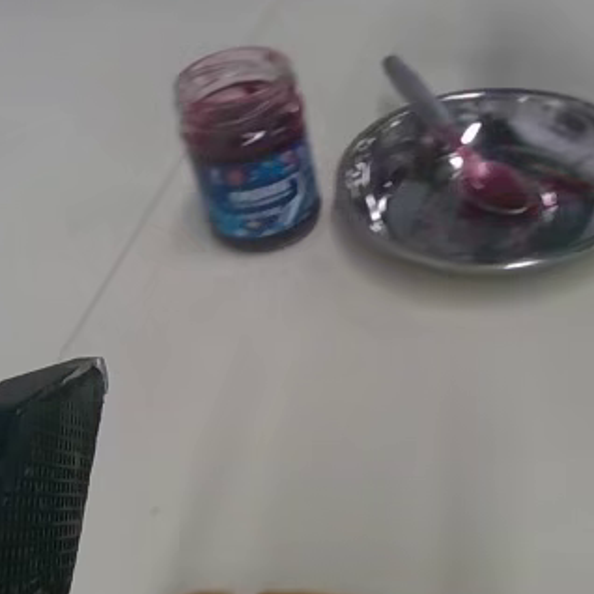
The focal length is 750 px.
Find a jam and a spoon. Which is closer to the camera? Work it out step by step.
Jam: at (238, 98), depth ≈ 31.2 cm
Spoon: at (492, 185), depth ≈ 35.4 cm
Compare the depths: 31.2 < 35.4
Answer: jam
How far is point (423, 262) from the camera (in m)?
0.32
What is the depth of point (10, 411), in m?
0.08
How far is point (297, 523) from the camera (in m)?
0.26
